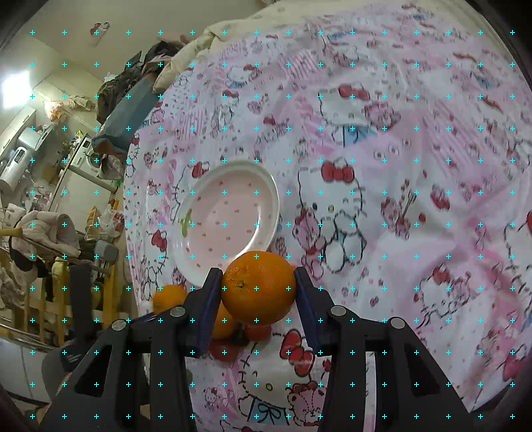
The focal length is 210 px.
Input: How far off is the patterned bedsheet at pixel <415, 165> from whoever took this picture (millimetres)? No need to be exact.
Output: 177mm
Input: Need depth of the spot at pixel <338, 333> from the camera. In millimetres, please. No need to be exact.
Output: 64mm
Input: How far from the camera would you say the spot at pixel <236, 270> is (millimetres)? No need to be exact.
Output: 109mm
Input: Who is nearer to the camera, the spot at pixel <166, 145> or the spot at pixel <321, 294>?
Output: the spot at pixel <321, 294>
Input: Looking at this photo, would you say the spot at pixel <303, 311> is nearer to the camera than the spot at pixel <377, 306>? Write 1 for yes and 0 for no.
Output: 1
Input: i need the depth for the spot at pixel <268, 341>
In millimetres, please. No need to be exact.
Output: 211mm
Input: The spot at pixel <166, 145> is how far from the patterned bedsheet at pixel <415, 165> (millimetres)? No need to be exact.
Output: 530mm
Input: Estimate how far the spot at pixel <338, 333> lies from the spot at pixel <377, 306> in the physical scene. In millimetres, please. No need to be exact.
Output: 132mm
